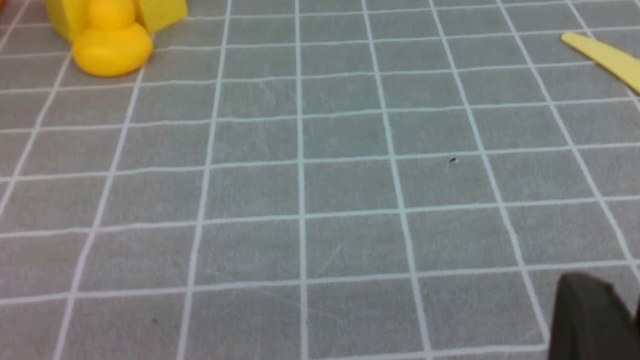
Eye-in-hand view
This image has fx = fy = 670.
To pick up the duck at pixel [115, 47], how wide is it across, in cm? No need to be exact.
About 4 cm, judging by the image.
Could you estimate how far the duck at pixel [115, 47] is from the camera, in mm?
Close to 423 mm.
